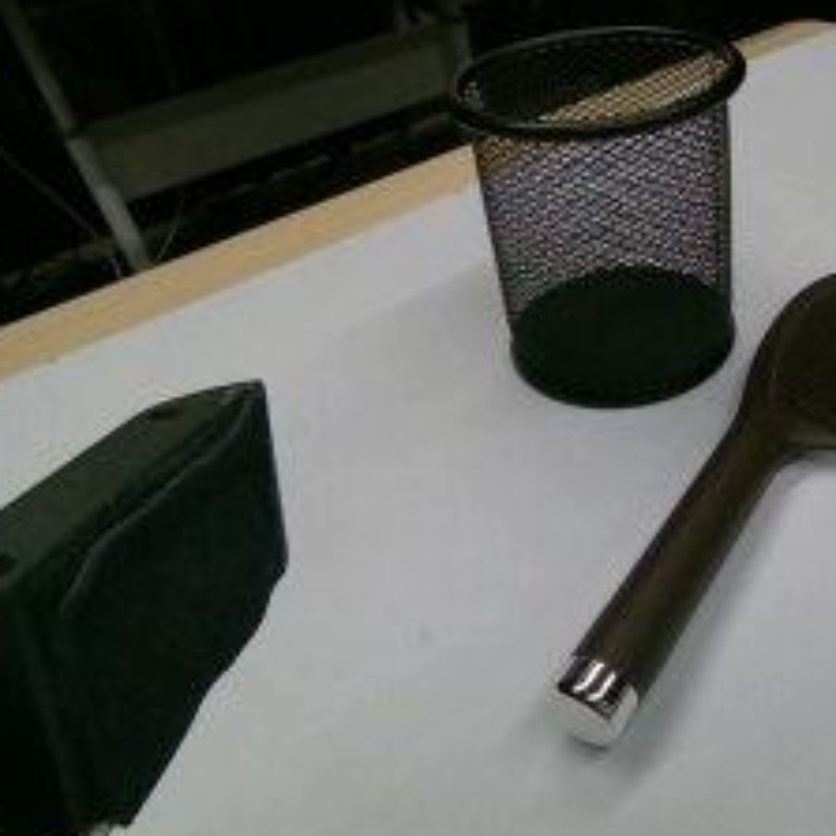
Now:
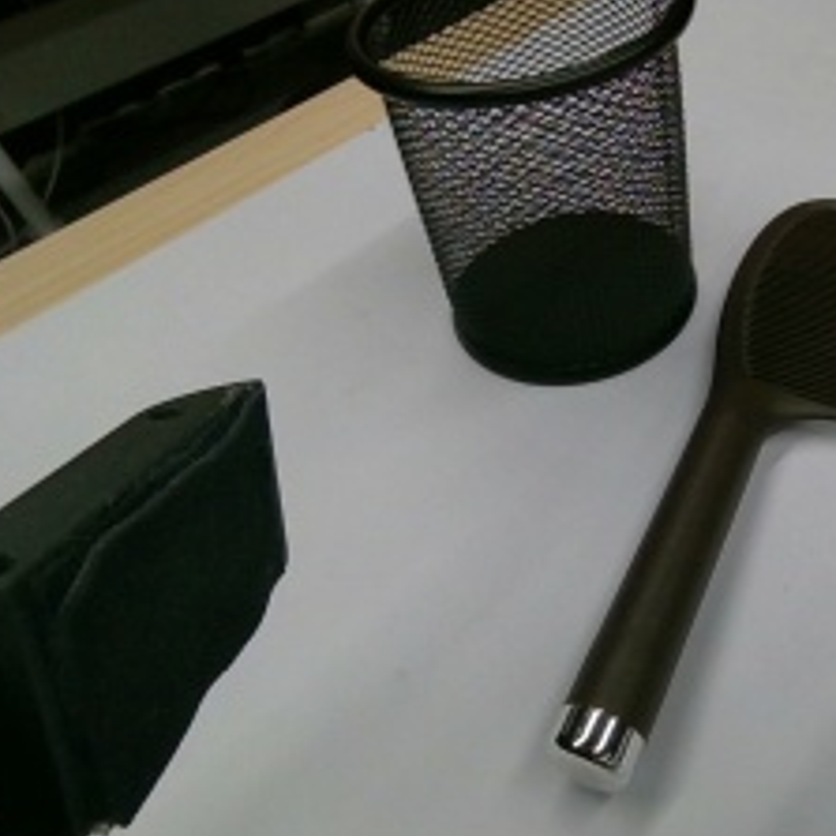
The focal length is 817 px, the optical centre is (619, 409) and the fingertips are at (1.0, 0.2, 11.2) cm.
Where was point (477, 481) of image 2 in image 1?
[517, 483]
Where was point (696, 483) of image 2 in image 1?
[713, 489]
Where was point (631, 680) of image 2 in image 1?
[633, 643]
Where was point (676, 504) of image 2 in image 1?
[691, 506]
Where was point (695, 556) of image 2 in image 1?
[704, 549]
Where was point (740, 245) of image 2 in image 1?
[778, 303]
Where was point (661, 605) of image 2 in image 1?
[668, 587]
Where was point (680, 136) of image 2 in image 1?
[727, 191]
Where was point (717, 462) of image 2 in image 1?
[735, 474]
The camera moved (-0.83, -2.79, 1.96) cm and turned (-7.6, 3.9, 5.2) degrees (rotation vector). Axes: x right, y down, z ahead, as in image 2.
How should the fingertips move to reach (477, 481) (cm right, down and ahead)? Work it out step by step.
Match in image 1: (517, 483)
Lens distortion: small
Corrected for the turn = (517, 483) rotated by (7.6, -3.9, -5.2) degrees = (463, 386)
Disparity in y = 386 - 481 = -95 px
Pixels from centre = 386 - 409 = -23 px
Depth = (focal length · move down - pixels from centre · move ahead) / disparity = (817 · (-2.79) - (-23) · 1.96) / (-95) = (-2279.43 - (-45.08)) / (-95) = -2234.35 / (-95) = 23.5 cm
Right of the camera = (x - centre x) · depth / focal length = (477 - 619) · 23.5 / 817 = -4.1 cm
Down from the camera = (y - centre y) · depth / focal length = (481 - 409) · 23.5 / 817 = 2.1 cm
From the fingertips = (right, down, depth) - fingertips = (-4.1, 2.1, 23.5) - (1.0, 0.2, 11.2) = (-5.1, 1.9, 12.3) cm
Would the fingertips close on that exact spot? no
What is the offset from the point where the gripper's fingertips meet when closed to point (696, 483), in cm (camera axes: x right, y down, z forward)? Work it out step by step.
Match in image 1: (713, 489)
Lens distortion: small
Corrected for the turn = (713, 489) rotated by (7.6, -3.9, -5.2) degrees = (659, 374)
Disparity in y = 374 - 483 = -109 px
Pixels from centre = 374 - 409 = -35 px
Depth = (focal length · move down - pixels from centre · move ahead) / disparity = (817 · (-2.79) - (-35) · 1.96) / (-109) = (-2279.43 - (-68.6)) / (-109) = -2210.83 / (-109) = 20.3 cm
Right of the camera = (x - centre x) · depth / focal length = (696 - 619) · 20.3 / 817 = 1.9 cm
Down from the camera = (y - centre y) · depth / focal length = (483 - 409) · 20.3 / 817 = 1.8 cm
From the fingertips = (right, down, depth) - fingertips = (1.9, 1.8, 20.3) - (1.0, 0.2, 11.2) = (0.9, 1.6, 9.1) cm
Would the fingertips close on that exact spot? no
